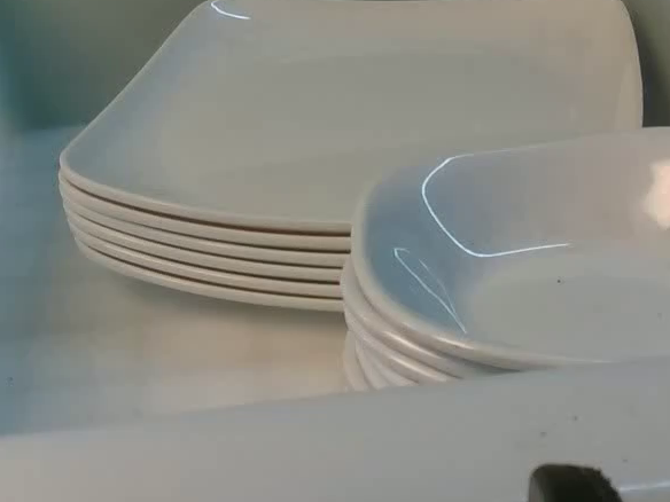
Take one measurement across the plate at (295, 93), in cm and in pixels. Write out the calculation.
Real span ≈ 23.3 cm
Edges: (97, 117), (642, 107)
Apparent span = √((642 − 97)² + (117 − 107)²) = 545 px
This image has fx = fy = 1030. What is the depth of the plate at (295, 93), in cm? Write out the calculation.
Depth = focal length × real span / apparent span = 1030 × 23.3 / 545 = 44.0 cm
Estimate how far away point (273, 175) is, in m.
0.425
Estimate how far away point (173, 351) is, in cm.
40.5
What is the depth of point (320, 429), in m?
0.151
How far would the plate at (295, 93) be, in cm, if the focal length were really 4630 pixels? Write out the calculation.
Depth = focal length × real span / apparent span = 4630 × 23.3 / 545 = 197.9 cm
